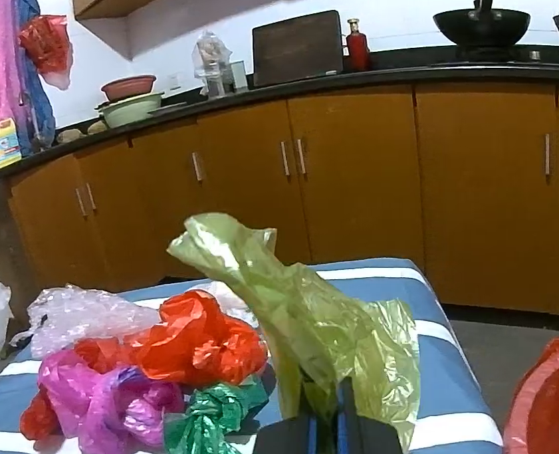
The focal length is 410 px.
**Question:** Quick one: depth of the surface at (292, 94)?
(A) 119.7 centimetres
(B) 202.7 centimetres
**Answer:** A

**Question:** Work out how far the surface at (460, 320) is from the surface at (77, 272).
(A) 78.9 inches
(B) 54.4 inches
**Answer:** B

